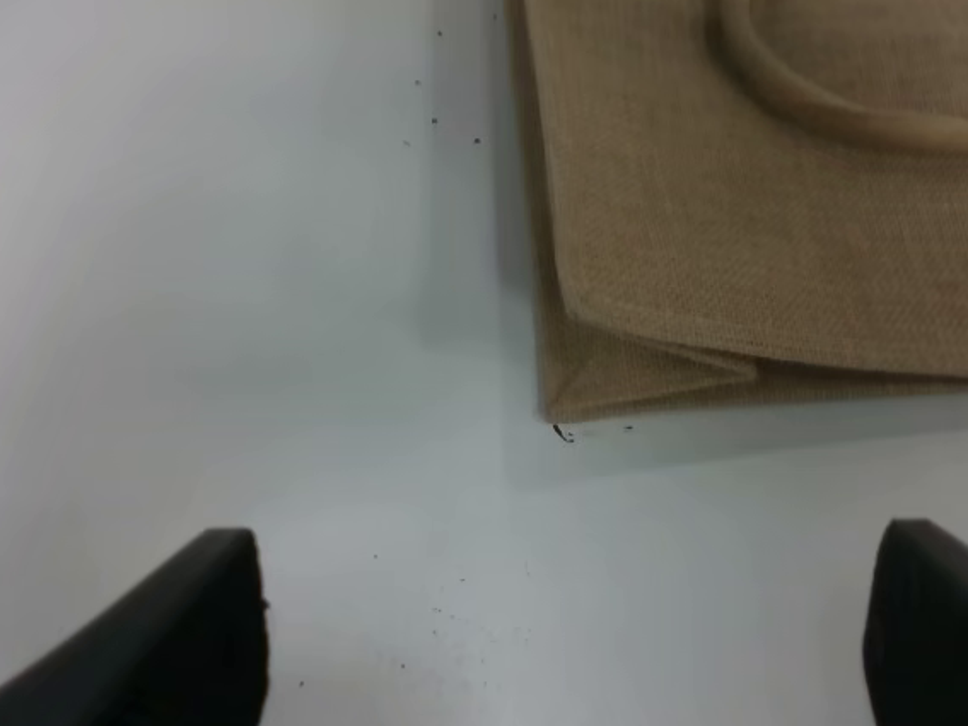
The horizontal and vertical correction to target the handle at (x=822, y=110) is 4in to the right and 0in up.
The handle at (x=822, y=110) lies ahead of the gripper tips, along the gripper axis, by 12in.
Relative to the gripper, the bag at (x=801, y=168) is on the right.
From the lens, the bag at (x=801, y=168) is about 15in away.
